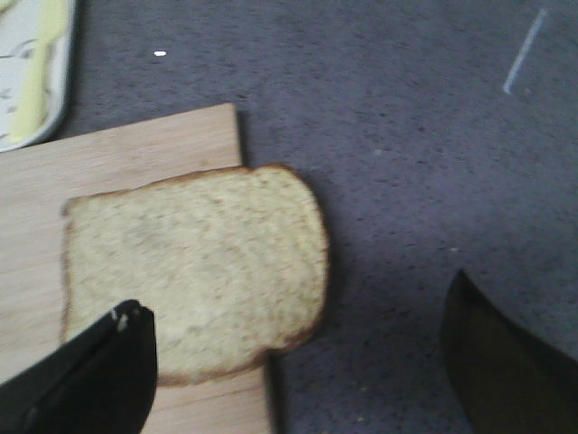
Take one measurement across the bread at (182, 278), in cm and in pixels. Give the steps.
Actual span ≈ 15.5 cm
Edges: (66, 290), (327, 264)
Span in pixels = sqrt((327 - 66)^2 + (290 - 264)^2) = 262 px
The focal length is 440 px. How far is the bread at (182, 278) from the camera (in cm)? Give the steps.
Distance = focal length * actual span / span in pixels = 440 * 15.5 / 262 = 26.0 cm
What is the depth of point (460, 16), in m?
0.334
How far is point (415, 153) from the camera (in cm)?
29.1
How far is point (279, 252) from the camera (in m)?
0.240
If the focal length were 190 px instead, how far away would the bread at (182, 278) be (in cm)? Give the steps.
Distance = focal length * actual span / span in pixels = 190 * 15.5 / 262 = 11.2 cm
